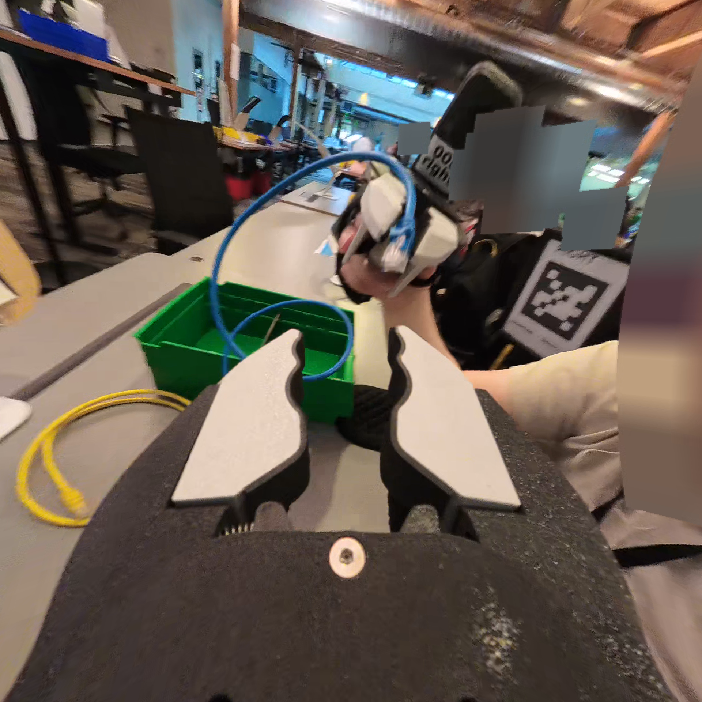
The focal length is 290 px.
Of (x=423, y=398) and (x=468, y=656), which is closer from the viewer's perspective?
(x=468, y=656)

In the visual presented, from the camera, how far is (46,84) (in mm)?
1794

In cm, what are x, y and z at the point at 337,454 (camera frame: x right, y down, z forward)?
(-1.9, 14.7, 41.8)

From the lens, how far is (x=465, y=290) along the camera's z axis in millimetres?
1282

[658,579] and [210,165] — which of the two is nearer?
[658,579]

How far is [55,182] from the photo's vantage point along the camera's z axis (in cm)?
189.7

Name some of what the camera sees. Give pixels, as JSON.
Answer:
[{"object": "green bin", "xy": [178, 343]}, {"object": "yellow ethernet cord", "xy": [72, 499]}]

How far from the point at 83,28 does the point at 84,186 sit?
7.054ft

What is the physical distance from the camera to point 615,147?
16.229 ft

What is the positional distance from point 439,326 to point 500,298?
0.332 meters

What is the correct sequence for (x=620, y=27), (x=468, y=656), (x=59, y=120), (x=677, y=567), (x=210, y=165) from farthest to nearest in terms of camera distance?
(x=620, y=27) > (x=59, y=120) > (x=210, y=165) > (x=677, y=567) > (x=468, y=656)

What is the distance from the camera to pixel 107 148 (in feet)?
7.912

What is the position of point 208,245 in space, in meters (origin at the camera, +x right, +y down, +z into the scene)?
(-0.482, -0.355, 0.995)

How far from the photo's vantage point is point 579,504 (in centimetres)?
6.2

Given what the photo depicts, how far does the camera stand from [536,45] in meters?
4.168

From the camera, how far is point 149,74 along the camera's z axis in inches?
83.82

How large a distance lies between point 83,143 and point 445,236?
341.8cm

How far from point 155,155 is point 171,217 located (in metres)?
0.222
